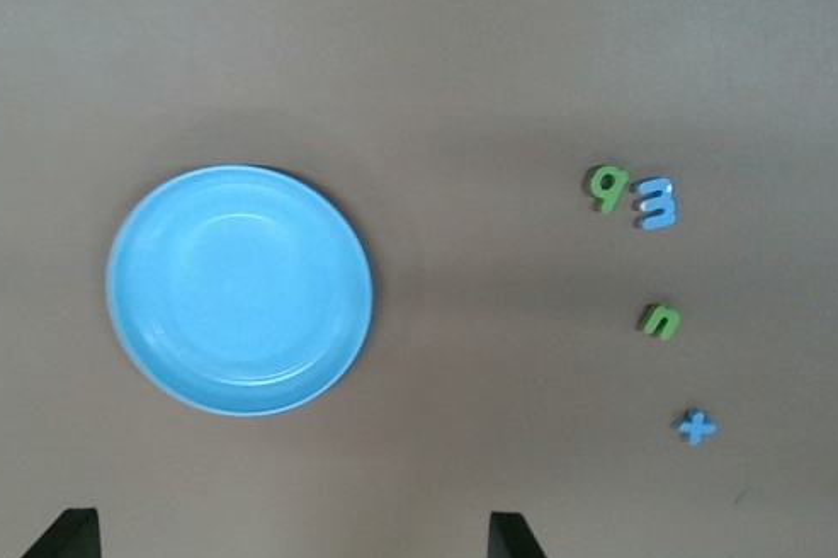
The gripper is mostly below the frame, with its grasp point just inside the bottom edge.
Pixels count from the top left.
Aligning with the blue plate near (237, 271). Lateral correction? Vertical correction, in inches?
Left 2.6 in / up 2.1 in.
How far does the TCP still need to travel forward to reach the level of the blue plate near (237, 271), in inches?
Approximately 14.0 in.
